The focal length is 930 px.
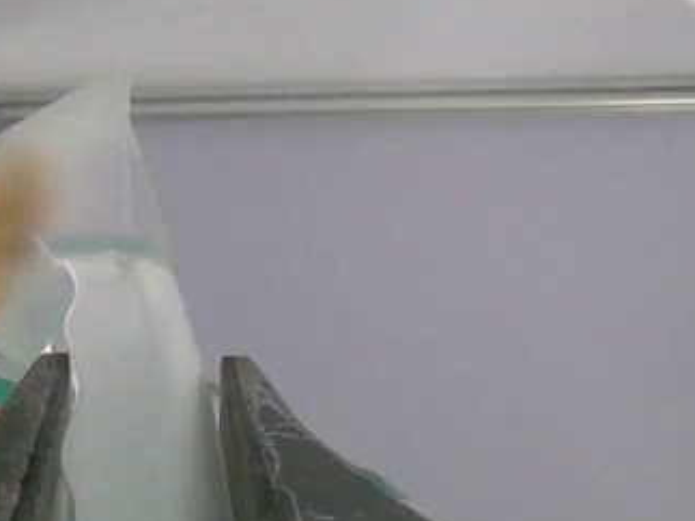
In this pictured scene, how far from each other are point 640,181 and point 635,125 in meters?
0.06

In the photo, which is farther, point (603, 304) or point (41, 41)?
point (603, 304)

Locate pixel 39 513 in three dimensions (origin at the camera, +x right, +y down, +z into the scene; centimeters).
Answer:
(-3.0, 2.5, 8.6)

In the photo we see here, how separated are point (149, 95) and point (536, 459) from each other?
0.58 m

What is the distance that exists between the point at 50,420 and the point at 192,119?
97.5 centimetres

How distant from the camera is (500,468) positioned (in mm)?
1014

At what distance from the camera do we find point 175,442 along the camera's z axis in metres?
0.13

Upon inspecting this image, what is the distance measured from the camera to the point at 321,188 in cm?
105.4

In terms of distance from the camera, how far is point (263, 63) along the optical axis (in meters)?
0.98

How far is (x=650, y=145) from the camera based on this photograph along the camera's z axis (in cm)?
109.4

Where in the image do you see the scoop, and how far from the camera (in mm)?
(97, 283), 154 mm

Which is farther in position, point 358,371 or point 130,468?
point 358,371

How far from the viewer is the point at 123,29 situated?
2.867 feet

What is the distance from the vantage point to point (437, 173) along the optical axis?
1.07 metres

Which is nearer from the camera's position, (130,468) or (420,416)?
(130,468)

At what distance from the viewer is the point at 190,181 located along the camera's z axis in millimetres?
1042

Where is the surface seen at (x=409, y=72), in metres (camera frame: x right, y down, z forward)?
(0.063, -0.205, 1.037)

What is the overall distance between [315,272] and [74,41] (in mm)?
359
